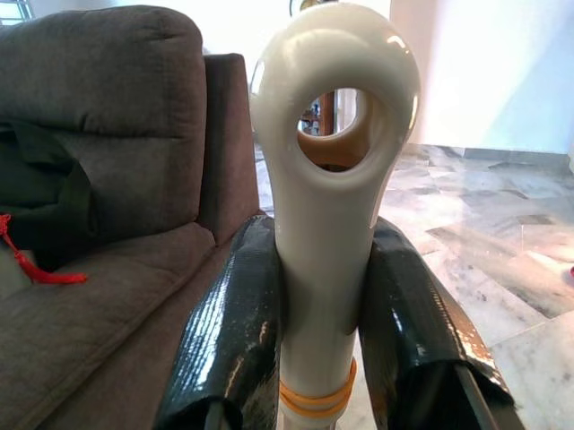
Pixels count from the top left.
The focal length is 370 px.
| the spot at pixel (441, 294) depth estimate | 69 millimeters |
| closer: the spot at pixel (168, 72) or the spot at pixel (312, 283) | the spot at pixel (312, 283) |
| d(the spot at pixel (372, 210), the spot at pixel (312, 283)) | 19 millimeters |
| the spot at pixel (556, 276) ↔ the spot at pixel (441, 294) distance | 1535 millimeters |
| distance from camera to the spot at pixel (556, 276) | 1286 millimeters |
